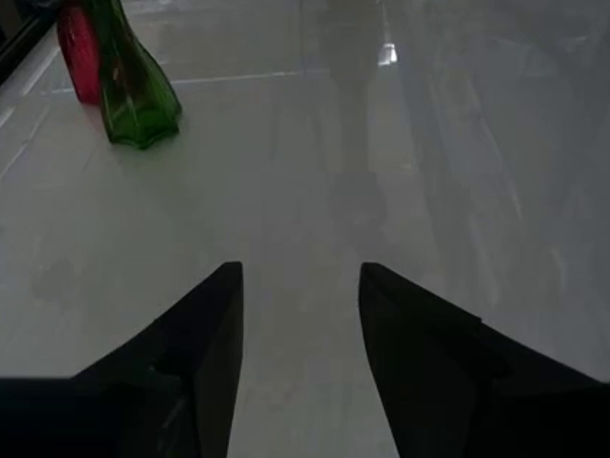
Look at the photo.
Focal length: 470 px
(1) Left or right of the gripper: the green vase at pixel (139,106)?
Solution: left
(2) If I'm looking through this camera, how far away is the green vase at pixel (139,106) (inches)?
Solution: 14
